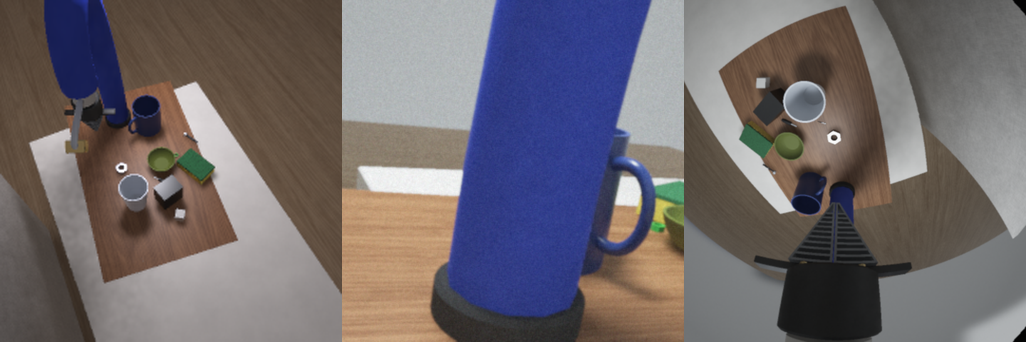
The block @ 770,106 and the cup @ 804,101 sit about 8.8cm from each other.
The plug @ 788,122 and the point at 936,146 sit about 124.3cm from each other.
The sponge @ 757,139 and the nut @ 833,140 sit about 22.4cm from each other.
